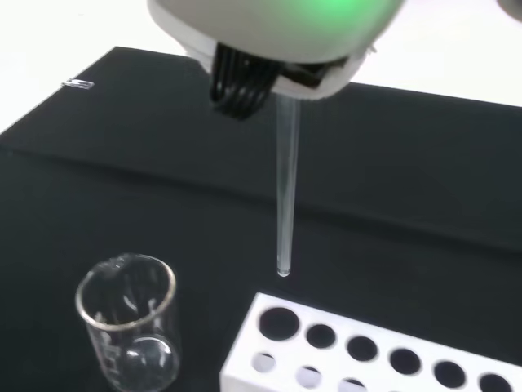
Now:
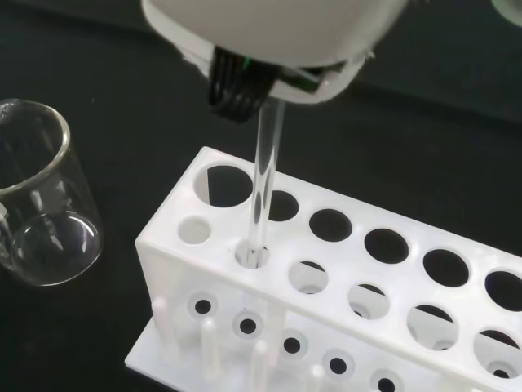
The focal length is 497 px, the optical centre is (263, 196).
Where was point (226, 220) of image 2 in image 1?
[285, 351]
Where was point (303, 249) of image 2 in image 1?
[345, 370]
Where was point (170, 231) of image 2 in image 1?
[246, 364]
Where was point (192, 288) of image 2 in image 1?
out of view
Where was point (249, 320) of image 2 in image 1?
out of view
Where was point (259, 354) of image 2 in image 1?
out of view
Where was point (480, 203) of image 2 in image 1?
[472, 317]
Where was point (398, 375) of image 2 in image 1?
out of view
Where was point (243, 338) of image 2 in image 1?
out of view
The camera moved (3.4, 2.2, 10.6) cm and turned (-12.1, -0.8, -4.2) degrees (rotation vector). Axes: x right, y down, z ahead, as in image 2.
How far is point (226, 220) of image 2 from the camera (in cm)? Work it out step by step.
Same point in image 1: (285, 351)
Lens distortion: small
Corrected for the turn = (285, 351) rotated by (12.1, 0.8, 4.2) degrees = (284, 243)
Shift in x = 284 - 226 = 58 px
Pixels from centre = 284 - 263 = 21 px
Depth = (focal length × move right - pixels from centre × move ahead) / shift = (497 × 3.4 - 21 × 10.6) / 58 = (1689.8 - 222.6) / 58 = 1467.2 / 58 = 25.3 cm
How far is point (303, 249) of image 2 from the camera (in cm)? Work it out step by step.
Same point in image 1: (345, 370)
Lens distortion: small
Corrected for the turn = (345, 370) rotated by (12.1, 0.8, 4.2) degrees = (339, 264)
Shift in x = 339 - 303 = 36 px
Pixels from centre = 339 - 263 = 76 px
Depth = (focal length × move right - pixels from centre × move ahead) / shift = (497 × 3.4 - 76 × 10.6) / 36 = (1689.8 - 805.6) / 36 = 884.2 / 36 = 24.6 cm
